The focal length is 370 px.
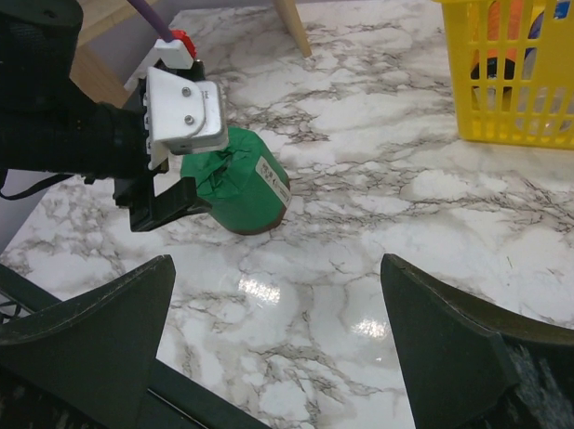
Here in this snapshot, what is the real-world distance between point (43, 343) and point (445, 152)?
0.49 metres

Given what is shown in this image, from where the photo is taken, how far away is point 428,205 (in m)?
0.45

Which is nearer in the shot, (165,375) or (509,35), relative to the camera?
(509,35)

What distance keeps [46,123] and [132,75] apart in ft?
2.31

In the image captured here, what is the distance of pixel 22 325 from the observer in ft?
0.26

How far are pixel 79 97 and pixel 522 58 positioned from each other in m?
0.36

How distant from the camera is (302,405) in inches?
15.31

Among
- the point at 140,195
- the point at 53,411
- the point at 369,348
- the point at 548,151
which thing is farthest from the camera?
the point at 548,151

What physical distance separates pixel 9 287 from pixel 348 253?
0.61m

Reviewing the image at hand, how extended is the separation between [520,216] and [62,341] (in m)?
0.45

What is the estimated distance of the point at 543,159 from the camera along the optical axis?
0.42 m

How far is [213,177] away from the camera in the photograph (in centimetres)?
43.3

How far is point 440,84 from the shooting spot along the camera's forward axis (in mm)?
528

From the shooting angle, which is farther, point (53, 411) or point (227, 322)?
point (227, 322)

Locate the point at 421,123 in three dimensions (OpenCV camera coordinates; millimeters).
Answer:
(188, -128, 506)

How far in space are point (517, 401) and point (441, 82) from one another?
0.55 metres

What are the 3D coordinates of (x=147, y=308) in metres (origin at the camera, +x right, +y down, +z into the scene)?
(-0.046, 0.031, 0.120)

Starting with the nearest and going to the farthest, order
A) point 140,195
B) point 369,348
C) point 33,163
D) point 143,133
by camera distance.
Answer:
1. point 33,163
2. point 143,133
3. point 140,195
4. point 369,348

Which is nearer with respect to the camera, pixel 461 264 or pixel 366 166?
pixel 461 264

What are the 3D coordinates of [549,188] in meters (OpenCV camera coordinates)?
(0.296, -0.029, 0.405)

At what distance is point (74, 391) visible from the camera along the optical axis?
0.08 meters

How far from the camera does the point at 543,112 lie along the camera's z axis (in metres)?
0.38

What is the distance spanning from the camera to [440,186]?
1.485 ft
